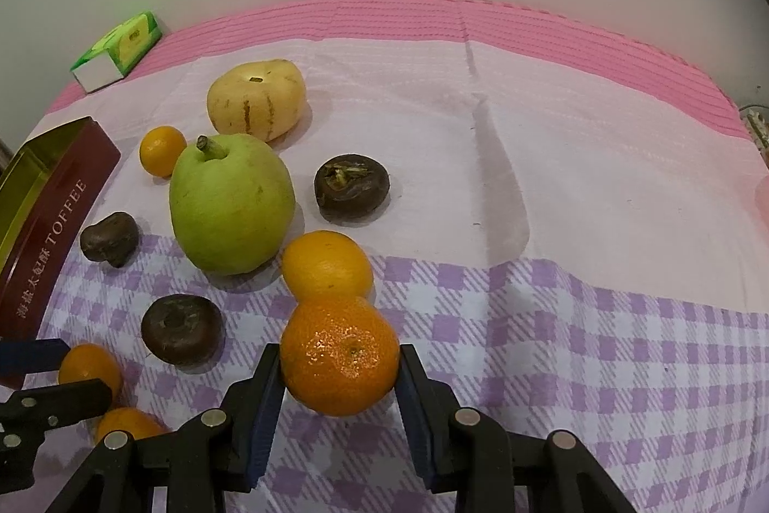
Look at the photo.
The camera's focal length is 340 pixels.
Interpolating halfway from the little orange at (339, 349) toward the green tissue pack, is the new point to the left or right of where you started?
Left.
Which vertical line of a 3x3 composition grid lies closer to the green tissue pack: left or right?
Left.
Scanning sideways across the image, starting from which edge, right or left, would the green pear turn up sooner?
Left.
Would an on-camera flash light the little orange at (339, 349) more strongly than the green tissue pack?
Yes.
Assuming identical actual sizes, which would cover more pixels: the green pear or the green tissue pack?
The green pear.
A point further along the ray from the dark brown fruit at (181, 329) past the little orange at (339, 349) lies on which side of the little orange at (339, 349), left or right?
Right.
